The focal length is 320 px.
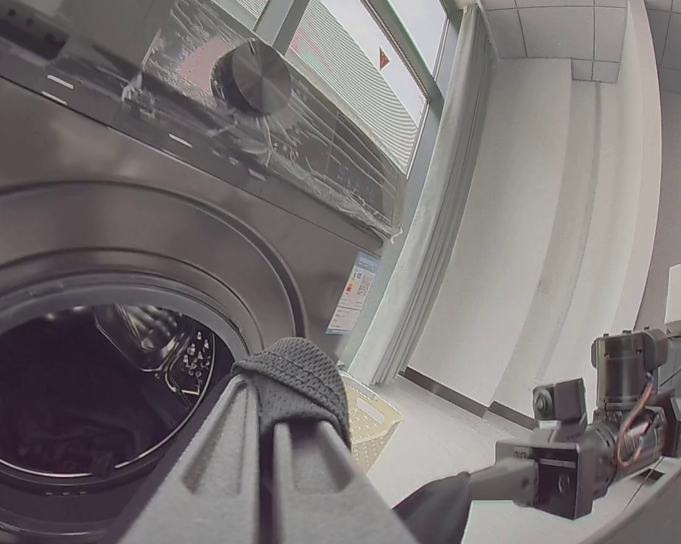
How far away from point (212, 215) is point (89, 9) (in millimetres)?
167

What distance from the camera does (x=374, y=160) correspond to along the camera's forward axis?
0.36 metres

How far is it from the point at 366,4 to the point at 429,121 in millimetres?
982

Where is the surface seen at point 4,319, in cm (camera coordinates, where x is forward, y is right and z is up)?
(12.9, -20.1, -4.3)

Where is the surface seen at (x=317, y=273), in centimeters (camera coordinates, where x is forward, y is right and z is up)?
(34.5, -2.5, -0.2)

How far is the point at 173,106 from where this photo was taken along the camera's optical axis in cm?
16.2

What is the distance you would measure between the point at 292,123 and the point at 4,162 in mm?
215

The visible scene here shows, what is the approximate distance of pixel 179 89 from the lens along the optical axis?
159mm

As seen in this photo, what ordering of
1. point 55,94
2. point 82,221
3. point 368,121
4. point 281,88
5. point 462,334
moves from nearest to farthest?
1. point 55,94
2. point 82,221
3. point 281,88
4. point 368,121
5. point 462,334

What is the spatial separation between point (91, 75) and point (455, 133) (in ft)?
7.09

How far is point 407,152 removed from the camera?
80.94 inches

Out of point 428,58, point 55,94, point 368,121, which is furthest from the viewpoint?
point 428,58

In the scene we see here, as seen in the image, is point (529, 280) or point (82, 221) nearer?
point (82, 221)

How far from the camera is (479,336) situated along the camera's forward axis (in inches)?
92.79

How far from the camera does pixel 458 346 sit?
2.41m

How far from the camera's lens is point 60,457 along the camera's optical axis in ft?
0.90

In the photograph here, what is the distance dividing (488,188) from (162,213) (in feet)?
8.67

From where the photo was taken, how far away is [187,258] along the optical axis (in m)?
0.23

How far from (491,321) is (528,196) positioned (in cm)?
95.8

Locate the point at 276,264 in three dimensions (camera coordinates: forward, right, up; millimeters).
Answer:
(297, -60, 6)

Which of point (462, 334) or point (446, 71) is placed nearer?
point (446, 71)

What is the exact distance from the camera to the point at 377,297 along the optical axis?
202.8 centimetres

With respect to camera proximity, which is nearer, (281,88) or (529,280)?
(281,88)
